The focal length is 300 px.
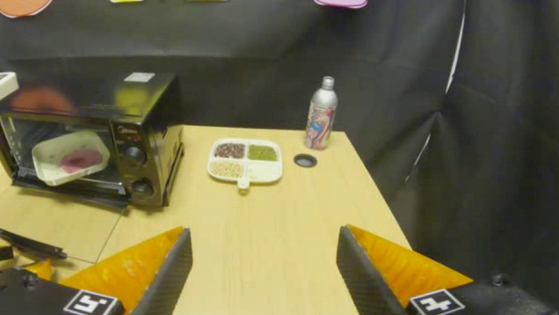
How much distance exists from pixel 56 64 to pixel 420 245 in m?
1.41

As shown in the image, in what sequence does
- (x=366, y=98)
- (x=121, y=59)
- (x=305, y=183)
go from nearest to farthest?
(x=305, y=183) → (x=121, y=59) → (x=366, y=98)

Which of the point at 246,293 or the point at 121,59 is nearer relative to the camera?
the point at 246,293

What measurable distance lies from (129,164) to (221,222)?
0.604 feet

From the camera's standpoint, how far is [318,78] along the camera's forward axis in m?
0.78

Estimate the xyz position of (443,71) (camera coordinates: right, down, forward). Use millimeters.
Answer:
(541, -292, 796)

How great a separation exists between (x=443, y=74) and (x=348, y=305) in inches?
32.31

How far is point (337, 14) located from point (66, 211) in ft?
2.69

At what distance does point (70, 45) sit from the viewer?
2.006 ft

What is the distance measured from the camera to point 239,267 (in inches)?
15.62

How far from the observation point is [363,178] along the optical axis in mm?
619

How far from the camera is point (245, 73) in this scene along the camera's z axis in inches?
29.37

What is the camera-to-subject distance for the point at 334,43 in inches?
28.52

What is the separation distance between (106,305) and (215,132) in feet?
2.30

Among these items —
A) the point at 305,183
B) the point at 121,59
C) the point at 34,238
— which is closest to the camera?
the point at 34,238

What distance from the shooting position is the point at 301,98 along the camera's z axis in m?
0.80

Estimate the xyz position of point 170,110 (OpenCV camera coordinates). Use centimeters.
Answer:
(-20.9, -9.9, 52.0)

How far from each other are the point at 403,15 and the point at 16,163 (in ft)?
3.45

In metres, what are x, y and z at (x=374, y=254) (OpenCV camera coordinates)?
(0.043, 0.051, 0.120)

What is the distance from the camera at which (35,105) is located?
373 millimetres

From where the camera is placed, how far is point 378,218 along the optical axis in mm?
513

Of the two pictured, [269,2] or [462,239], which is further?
[462,239]

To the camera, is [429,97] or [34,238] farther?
[429,97]
